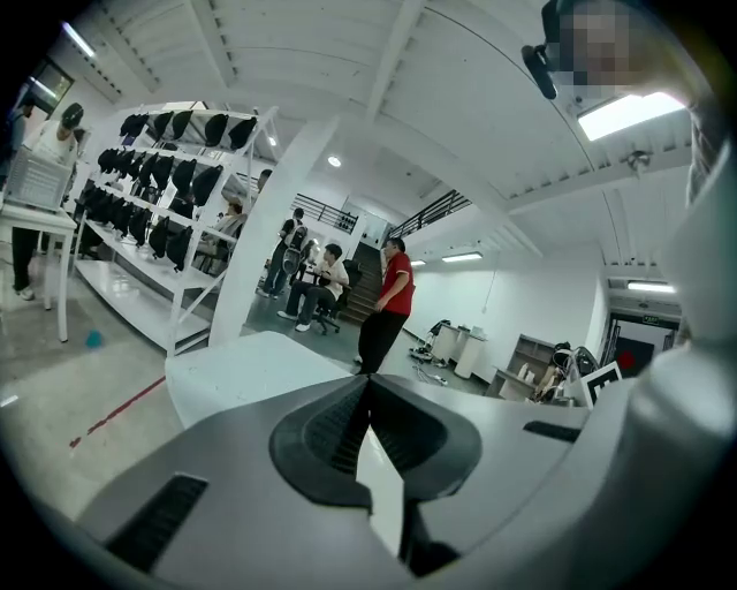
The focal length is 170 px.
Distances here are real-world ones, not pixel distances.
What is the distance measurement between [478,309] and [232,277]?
4051 millimetres

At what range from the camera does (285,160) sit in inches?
49.56

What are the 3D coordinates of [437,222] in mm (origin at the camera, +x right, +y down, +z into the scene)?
(1555, -1580, 3580)

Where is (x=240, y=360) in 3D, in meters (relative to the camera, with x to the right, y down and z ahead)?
(-0.415, 0.217, 0.477)

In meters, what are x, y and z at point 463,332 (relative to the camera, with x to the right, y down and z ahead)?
(1.896, 0.764, 3.141)

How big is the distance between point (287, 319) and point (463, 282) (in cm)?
386.4

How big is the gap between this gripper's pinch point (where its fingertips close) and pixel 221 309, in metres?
1.739

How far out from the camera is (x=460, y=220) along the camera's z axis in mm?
2824

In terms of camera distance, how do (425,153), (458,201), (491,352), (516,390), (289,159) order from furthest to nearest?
1. (458,201)
2. (491,352)
3. (516,390)
4. (425,153)
5. (289,159)

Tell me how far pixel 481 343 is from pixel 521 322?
2.529 feet

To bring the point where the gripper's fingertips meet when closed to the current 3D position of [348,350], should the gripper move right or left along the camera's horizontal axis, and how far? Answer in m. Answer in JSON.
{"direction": "left", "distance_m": 0.243}

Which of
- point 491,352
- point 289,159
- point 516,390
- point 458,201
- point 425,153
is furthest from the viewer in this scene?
point 458,201

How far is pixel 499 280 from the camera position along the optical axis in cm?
301.5

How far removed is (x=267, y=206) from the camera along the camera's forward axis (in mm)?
1277

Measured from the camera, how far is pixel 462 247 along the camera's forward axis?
3.786 metres

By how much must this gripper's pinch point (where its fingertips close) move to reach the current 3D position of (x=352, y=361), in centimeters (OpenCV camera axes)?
(-16.7, 70.5, 176.8)

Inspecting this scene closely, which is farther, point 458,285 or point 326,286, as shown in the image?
point 458,285

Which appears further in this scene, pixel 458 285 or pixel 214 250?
pixel 458 285

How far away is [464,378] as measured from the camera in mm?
2632

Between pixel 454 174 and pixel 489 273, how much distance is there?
2453 millimetres

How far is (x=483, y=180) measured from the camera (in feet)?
5.730

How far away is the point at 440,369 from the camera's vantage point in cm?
274.7

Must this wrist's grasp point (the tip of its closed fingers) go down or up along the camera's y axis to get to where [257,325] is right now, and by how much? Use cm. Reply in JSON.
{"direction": "down", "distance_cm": 29.9}

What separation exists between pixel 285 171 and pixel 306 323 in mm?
1707

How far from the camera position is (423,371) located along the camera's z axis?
7.760 feet

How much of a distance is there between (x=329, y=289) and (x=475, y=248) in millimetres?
3387

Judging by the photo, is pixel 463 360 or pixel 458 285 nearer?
pixel 463 360
